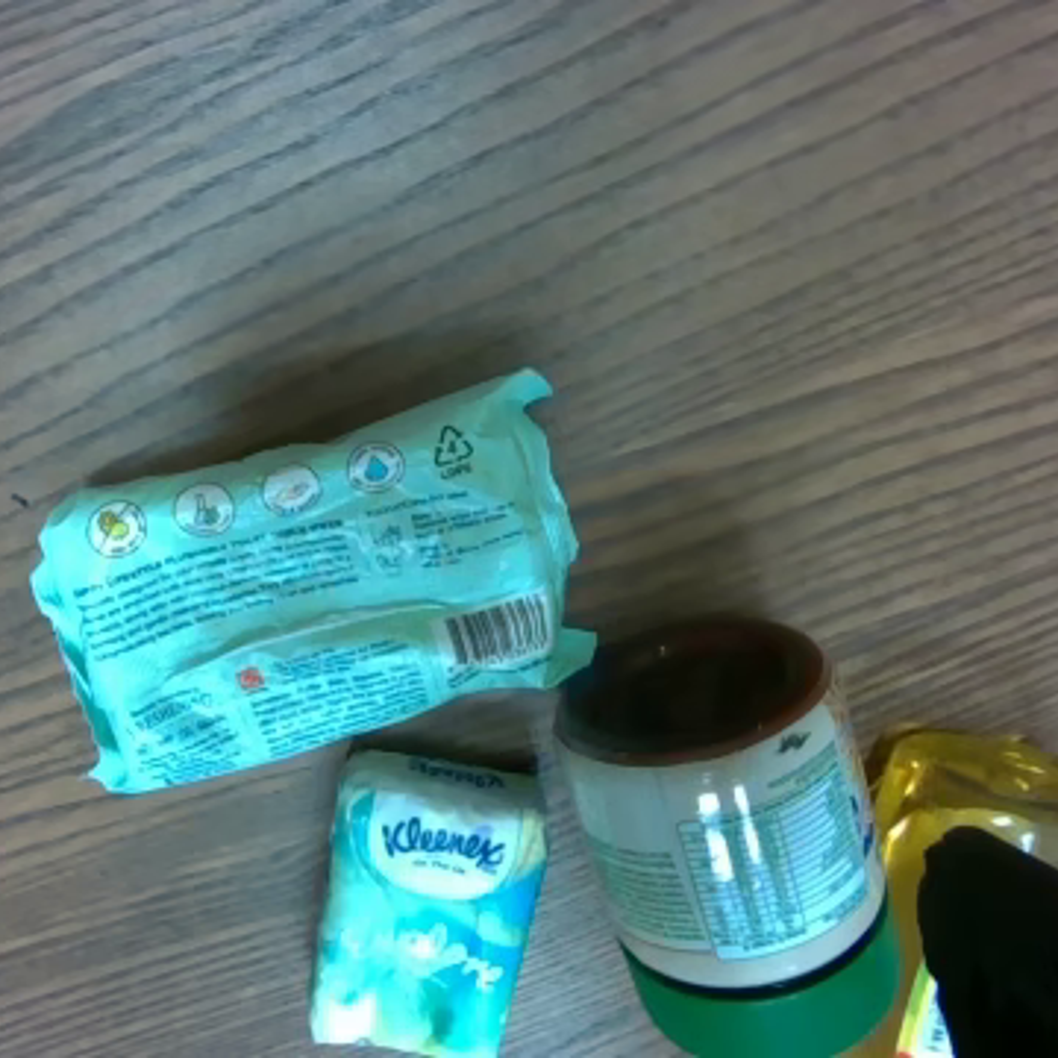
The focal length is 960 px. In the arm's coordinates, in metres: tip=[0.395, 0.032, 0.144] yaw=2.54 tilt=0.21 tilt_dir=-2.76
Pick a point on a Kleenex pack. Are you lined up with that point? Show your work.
Kleenex pack: at (430, 938)
Going straight down, the gripper lands at: (406, 538)
Error right in the image ≈ 0.004 m
Error up in the image ≈ -0.101 m
Image right, in the arm's axes = (cos(yaw), sin(yaw)) = (cos(2.54), sin(2.54)) = (-0.824, 0.566)
Image up, in the arm's axes = (-sin(yaw), cos(yaw)) = (-0.566, -0.824)
Move = error right × image right + error up × image up = 0.004 × (-0.824, 0.566) + (-0.101) × (-0.566, -0.824) = (0.054, 0.085) m
Target = tip + move = (0.395, 0.032) + (0.054, 0.085) = (0.449, 0.117) m
Distance to move = √(0.054² + 0.085²) = 0.101 m
Lined up (within 0.02 m)? 0.101 ≥ 0.02, so no
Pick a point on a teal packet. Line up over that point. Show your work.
Teal packet: at (307, 615)
Going straight down, the gripper lands at: (406, 538)
Error right in the image ≈ -0.023 m
Error up in the image ≈ -0.017 m
Image right, in the arm's axes = (cos(yaw), sin(yaw)) = (cos(2.54), sin(2.54)) = (-0.824, 0.566)
Image up, in the arm's axes = (-sin(yaw), cos(yaw)) = (-0.566, -0.824)
Move = error right × image right + error up × image up = -0.023 × (-0.824, 0.566) + (-0.017) × (-0.566, -0.824) = (0.029, 0.001) m
Target = tip + move = (0.395, 0.032) + (0.029, 0.001) = (0.424, 0.033) m
Distance to move = √(0.029² + 0.001²) = 0.029 m
Lined up before the move (within 0.02 m)? 0.029 ≥ 0.02, so no
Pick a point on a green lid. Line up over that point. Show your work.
Green lid: at (771, 1009)
Going straight down, the gripper lands at: (406, 538)
Error right in the image ≈ 0.076 m
Error up in the image ≈ -0.096 m
Image right, in the arm's axes = (cos(yaw), sin(yaw)) = (cos(2.54), sin(2.54)) = (-0.824, 0.566)
Image up, in the arm's axes = (-sin(yaw), cos(yaw)) = (-0.566, -0.824)
Move = error right × image right + error up × image up = 0.076 × (-0.824, 0.566) + (-0.096) × (-0.566, -0.824) = (-0.008, 0.122) m
Target = tip + move = (0.395, 0.032) + (-0.008, 0.122) = (0.387, 0.154) m
Distance to move = √((-0.008)² + 0.122²) = 0.122 m
Lined up before the move (within 0.02 m)? 0.122 ≥ 0.02, so no
